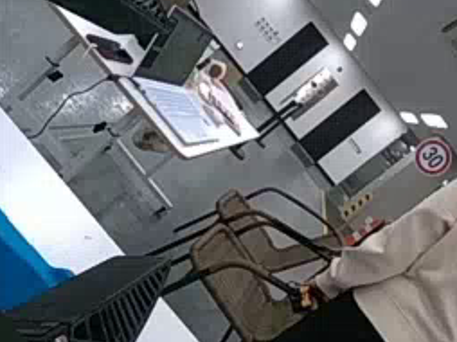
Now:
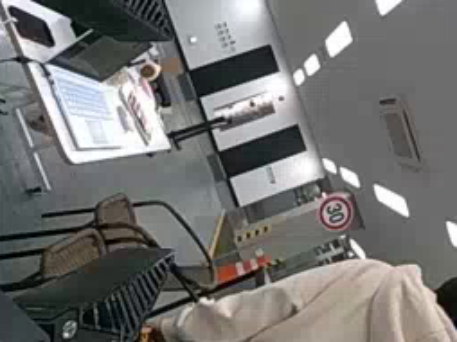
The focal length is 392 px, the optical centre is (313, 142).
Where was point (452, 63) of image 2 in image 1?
out of view
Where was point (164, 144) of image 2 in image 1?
[253, 133]
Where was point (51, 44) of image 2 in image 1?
[130, 60]
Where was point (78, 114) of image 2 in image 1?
[174, 115]
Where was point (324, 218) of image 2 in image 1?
[423, 166]
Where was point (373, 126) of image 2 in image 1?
[442, 59]
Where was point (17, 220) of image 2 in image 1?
[156, 239]
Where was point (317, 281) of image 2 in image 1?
out of view
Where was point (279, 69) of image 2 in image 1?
[328, 41]
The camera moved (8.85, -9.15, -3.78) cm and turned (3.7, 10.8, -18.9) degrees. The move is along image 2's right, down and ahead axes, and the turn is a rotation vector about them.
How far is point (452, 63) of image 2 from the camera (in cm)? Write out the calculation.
Same point in image 1: out of view, so can't triangulate
Depth by eye: about 295.3 cm
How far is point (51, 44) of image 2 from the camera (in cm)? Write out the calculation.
Same point in image 1: (130, 60)
Lens distortion: small
Corrected for the turn = (130, 60) rotated by (-3.7, -10.8, 18.9) degrees = (73, 6)
Disparity in y = 6 - 44 = -38 px
Pixels from centre = 6 - 142 = -136 px
Depth = (focal length * move down - pixels from centre * move ahead) / disparity = (392 * (-9.15) - (-136) * (-3.78)) / (-38) = (-3586.8 - 514.08) / (-38) = -4100.88 / (-38) = 107.9 cm
